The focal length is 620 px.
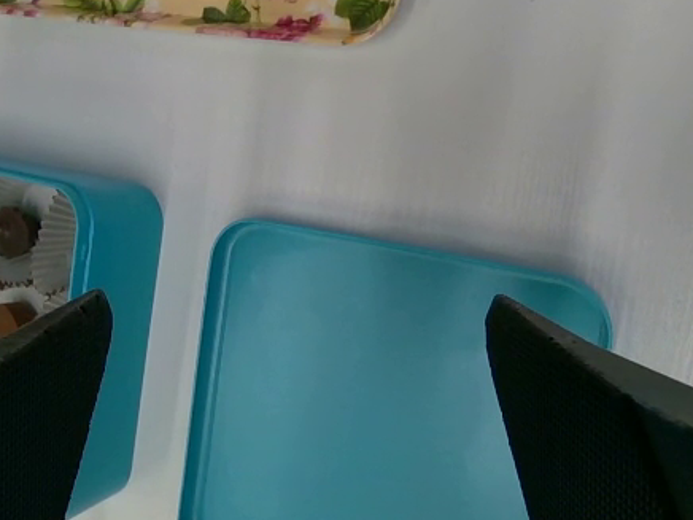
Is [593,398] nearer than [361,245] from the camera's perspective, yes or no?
Yes

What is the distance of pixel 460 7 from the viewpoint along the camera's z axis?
26.6 centimetres

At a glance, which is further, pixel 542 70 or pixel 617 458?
pixel 542 70

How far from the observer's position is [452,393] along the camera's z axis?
280mm

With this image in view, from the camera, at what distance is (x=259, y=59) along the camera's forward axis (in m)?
0.305

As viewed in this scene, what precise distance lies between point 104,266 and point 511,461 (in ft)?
0.678

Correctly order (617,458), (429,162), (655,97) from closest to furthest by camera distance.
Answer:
1. (617,458)
2. (655,97)
3. (429,162)

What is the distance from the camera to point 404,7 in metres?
0.276

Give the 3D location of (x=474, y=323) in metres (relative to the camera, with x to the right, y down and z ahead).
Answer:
(0.055, 0.027, 0.274)

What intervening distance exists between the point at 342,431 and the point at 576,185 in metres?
0.154

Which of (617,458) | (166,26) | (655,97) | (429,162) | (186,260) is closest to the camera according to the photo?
(617,458)

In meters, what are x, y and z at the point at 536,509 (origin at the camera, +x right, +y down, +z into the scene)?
(0.036, 0.048, 0.123)

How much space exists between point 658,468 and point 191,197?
279mm

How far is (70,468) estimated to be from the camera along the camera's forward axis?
0.407 feet

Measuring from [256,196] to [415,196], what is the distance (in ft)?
0.269

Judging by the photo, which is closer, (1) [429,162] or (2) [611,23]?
(2) [611,23]

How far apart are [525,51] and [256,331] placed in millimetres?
180

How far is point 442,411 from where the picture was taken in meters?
0.282

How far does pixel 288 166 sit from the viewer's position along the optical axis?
303mm

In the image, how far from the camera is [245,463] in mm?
323

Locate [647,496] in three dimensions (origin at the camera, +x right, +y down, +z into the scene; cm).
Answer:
(3.9, 3.1, 8.4)

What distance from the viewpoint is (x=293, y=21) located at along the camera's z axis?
0.293 m

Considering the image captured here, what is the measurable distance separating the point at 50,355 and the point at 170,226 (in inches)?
8.90
